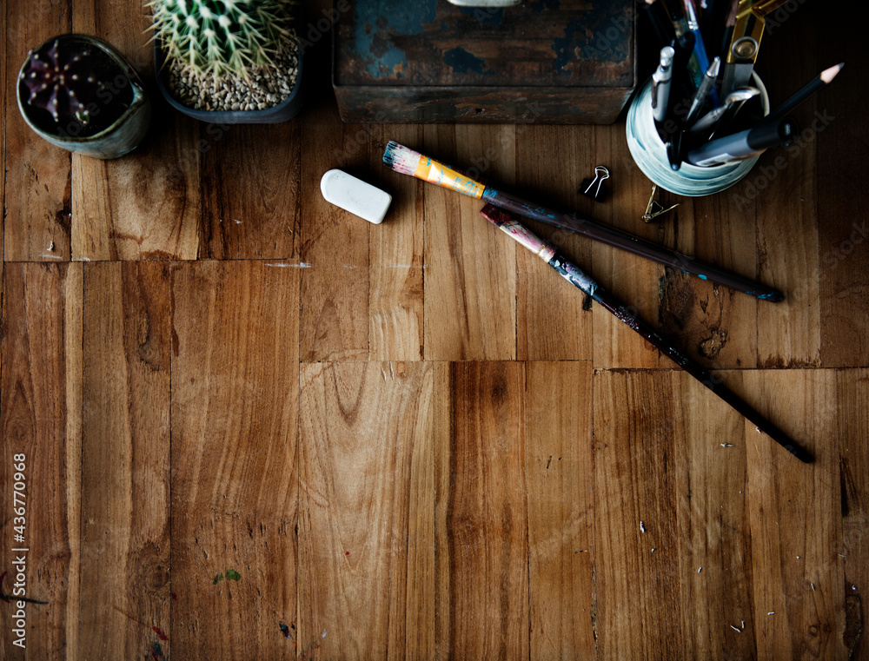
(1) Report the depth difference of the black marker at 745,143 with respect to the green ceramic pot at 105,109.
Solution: -66 millimeters
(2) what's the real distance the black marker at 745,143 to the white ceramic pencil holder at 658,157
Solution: 64 millimeters
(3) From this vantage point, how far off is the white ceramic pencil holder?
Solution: 407 millimeters
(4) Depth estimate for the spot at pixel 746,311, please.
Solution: 447 millimeters
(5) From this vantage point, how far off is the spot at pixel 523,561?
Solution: 440 millimeters
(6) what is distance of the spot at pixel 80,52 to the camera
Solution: 411 millimeters
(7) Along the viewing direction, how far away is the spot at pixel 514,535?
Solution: 441 millimeters
